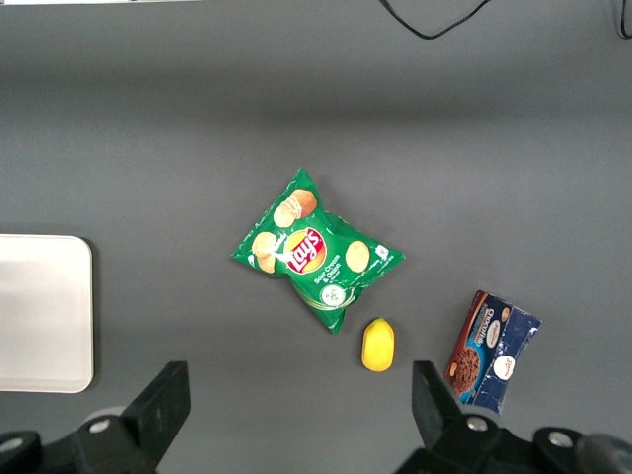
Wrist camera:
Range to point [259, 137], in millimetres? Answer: Maybe 580 mm.
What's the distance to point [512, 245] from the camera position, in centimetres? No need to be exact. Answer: Approximately 60 cm.
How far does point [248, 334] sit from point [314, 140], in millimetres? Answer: They're about 311 mm apart.
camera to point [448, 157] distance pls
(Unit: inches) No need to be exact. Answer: Its depth is about 23 in.
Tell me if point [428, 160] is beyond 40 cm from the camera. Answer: Yep.
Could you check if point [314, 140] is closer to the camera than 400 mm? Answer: Nope.
